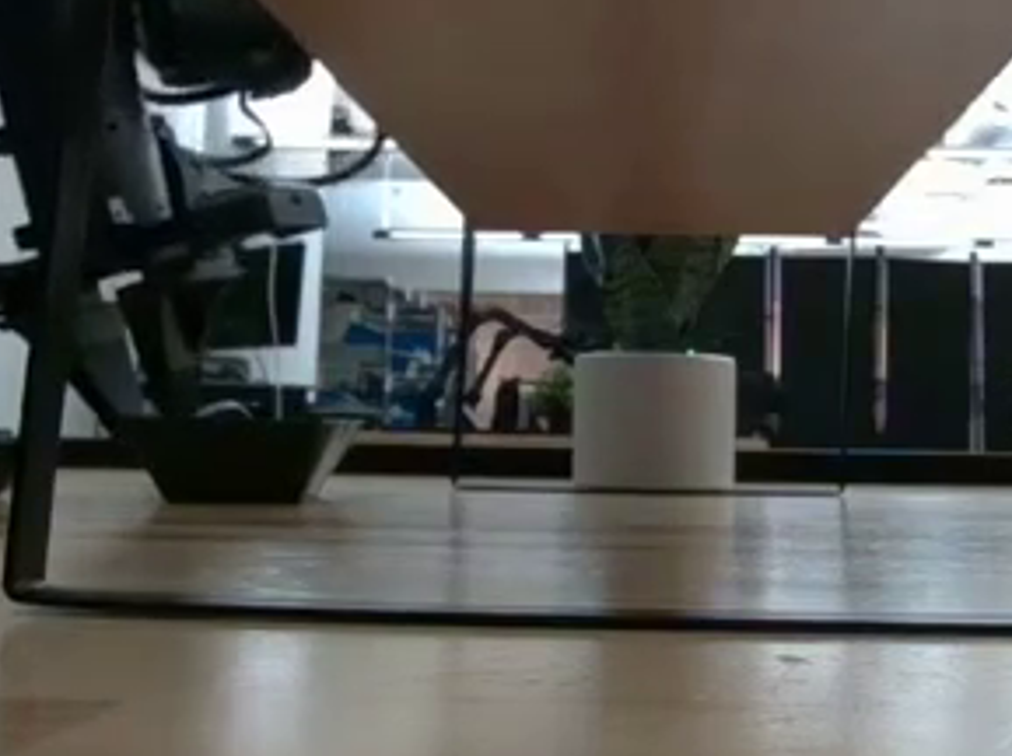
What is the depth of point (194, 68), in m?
0.51
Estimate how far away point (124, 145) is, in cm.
48.2
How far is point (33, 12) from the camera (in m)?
0.47
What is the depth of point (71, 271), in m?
0.50
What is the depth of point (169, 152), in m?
0.52
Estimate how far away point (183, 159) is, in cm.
51.9
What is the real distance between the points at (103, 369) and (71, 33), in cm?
14.2
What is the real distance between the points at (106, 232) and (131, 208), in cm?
2.4
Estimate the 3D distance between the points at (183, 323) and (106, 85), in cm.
10.5
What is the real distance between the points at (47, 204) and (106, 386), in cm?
8.1
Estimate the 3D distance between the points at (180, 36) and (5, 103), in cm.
7.5
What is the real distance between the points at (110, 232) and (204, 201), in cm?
6.9
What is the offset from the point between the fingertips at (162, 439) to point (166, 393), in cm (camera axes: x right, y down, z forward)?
0.8, -2.1, -1.6
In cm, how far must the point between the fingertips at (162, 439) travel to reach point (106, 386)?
3.2
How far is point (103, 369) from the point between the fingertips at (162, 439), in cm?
3.9
